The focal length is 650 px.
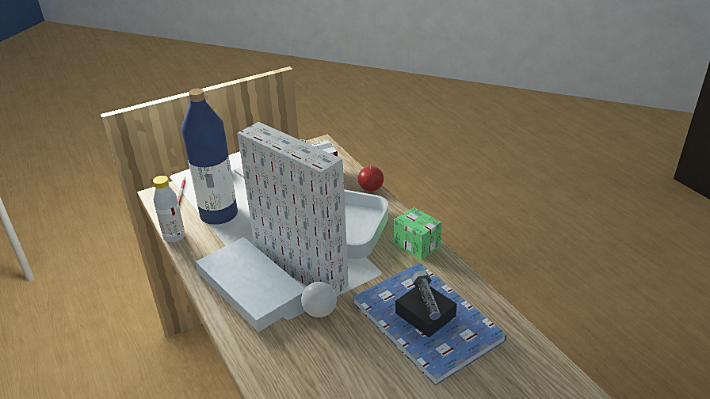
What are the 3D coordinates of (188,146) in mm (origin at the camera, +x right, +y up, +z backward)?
(-351, 112, -1375)

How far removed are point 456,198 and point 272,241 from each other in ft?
5.23

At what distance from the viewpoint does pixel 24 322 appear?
2273 mm

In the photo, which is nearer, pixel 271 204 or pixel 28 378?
pixel 271 204

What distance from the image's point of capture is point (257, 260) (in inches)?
52.39

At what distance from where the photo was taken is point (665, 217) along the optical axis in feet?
8.69

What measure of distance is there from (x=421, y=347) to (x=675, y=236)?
1.80m

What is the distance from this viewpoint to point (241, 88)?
1862 mm

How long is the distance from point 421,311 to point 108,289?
5.244 ft

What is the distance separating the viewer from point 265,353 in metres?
1.17

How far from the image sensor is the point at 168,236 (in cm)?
142.8

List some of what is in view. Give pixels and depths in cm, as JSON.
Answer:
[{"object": "box", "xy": [251, 283], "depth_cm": 127.8}, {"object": "bottle", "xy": [208, 161], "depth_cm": 138.8}, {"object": "book", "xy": [443, 344], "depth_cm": 115.6}]

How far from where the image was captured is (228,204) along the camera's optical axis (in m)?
1.47

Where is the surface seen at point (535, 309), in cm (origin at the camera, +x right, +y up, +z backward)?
(62.1, -37.8, -225.6)

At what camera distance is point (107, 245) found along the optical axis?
8.535 ft

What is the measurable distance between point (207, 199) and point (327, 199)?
1.338 feet

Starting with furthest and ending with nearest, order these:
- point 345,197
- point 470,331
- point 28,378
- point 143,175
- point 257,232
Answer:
1. point 28,378
2. point 143,175
3. point 345,197
4. point 257,232
5. point 470,331

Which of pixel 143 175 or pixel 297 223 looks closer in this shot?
pixel 297 223
